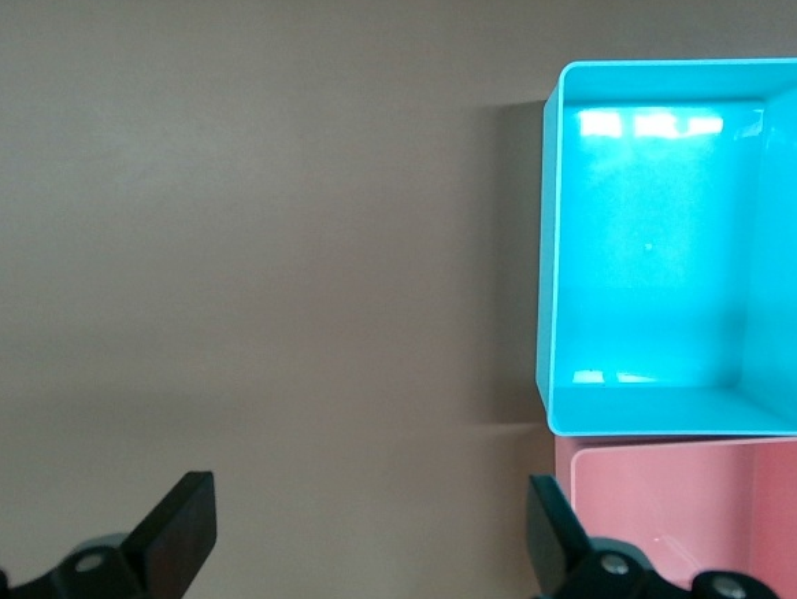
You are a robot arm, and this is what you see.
Figure out the distance from the fingertips to the blue bin located at [655, 409].
=> Approx. 437 mm
